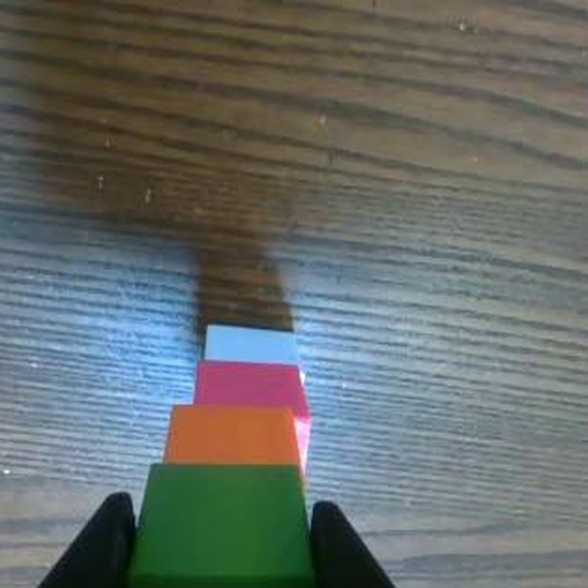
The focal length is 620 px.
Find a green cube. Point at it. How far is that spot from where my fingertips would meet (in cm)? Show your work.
Where the fingertips would meet: pixel (221, 531), depth ~ 9.9 cm
Green cube: pixel (220, 560), depth ~ 8.1 cm
Ahead = object depth - fingertip depth = 8.1 - 9.9 = -1.8 cm
Right of the fingertips ~ 0.0 cm
Down from the fingertips ~ -0.2 cm
Straight-line distance = sqrt(ahead**2 + right**2 + down**2) = sqrt((-1.8)**2 + 0.0**2 + (-0.2)**2) = 1.8 cm
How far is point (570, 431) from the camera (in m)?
0.19
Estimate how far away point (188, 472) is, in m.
0.10
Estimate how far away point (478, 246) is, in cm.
16.9
